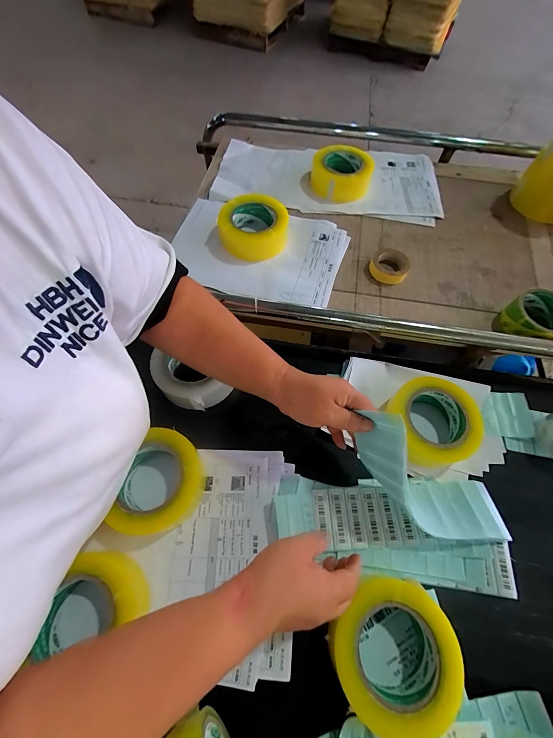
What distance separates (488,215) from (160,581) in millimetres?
907

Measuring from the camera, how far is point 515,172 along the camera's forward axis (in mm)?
734

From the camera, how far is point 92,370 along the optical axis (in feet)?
0.813

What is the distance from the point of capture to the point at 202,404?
0.479m

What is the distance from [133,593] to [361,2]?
2.725 m

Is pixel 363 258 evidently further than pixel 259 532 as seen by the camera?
Yes

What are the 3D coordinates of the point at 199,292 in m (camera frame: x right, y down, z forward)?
(-0.096, -0.096, 0.383)

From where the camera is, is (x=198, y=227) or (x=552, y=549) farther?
(x=198, y=227)

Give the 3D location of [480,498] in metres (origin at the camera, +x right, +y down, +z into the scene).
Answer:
(0.283, 0.180, 0.426)

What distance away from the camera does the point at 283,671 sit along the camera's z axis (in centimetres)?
34.7

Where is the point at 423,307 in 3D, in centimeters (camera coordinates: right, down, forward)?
(26.9, -11.3, 56.4)

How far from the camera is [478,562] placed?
1.277 ft

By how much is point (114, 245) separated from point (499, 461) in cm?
56.8

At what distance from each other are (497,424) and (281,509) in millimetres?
370

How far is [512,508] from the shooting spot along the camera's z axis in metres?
0.431

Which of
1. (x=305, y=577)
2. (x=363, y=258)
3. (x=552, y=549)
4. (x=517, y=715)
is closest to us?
(x=305, y=577)

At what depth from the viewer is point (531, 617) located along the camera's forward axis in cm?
37.2

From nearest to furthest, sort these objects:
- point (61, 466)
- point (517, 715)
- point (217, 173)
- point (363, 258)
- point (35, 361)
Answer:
1. point (35, 361)
2. point (61, 466)
3. point (517, 715)
4. point (363, 258)
5. point (217, 173)

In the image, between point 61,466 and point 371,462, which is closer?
point 61,466

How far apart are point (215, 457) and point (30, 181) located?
37.1 centimetres

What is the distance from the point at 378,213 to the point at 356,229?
6.2cm

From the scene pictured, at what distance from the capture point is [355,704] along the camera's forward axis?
11.99 inches

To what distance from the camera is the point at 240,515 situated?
0.416 meters
